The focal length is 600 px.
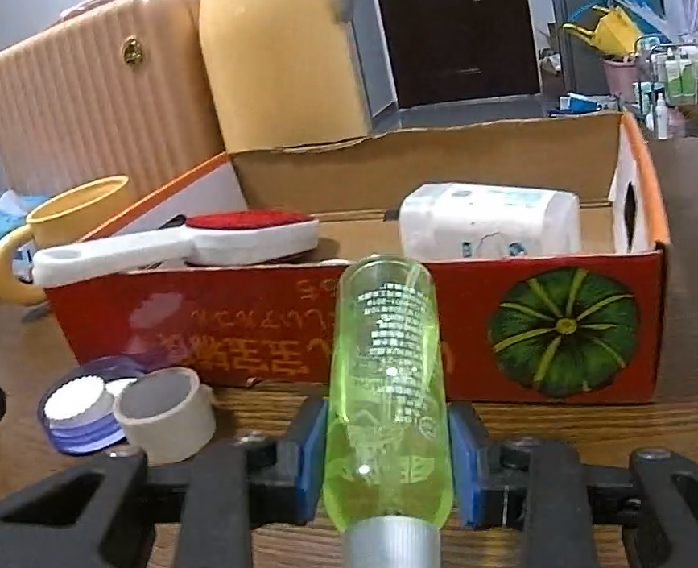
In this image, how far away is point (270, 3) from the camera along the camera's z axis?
482 millimetres

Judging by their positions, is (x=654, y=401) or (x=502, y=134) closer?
(x=654, y=401)

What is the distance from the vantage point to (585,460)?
8.06 inches

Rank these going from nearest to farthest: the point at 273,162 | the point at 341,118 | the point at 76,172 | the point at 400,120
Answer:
the point at 273,162 < the point at 341,118 < the point at 76,172 < the point at 400,120

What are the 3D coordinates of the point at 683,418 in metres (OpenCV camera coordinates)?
(0.132, 0.054, 0.208)

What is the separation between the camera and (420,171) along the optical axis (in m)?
0.445

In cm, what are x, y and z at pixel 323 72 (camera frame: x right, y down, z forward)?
(-2.5, -19.0, 51.6)

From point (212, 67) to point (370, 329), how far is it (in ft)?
1.482

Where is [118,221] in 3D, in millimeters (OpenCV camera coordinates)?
(-156, -42, 383)

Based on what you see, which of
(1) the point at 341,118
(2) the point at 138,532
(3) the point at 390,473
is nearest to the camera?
(2) the point at 138,532

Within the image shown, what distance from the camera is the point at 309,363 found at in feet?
0.885

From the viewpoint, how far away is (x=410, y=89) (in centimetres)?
463.1

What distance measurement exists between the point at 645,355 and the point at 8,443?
325 millimetres

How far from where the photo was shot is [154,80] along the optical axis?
53.0 centimetres

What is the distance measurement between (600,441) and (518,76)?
179.55 inches

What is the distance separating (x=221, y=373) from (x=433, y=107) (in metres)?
4.609

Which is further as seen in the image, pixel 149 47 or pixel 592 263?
pixel 149 47

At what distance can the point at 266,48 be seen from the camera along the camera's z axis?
496mm

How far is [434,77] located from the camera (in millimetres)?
4523

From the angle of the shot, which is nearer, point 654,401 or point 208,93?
point 654,401

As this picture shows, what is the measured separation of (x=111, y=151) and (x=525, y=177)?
1.363 ft

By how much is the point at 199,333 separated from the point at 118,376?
0.197 feet

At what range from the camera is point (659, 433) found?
20.6 centimetres
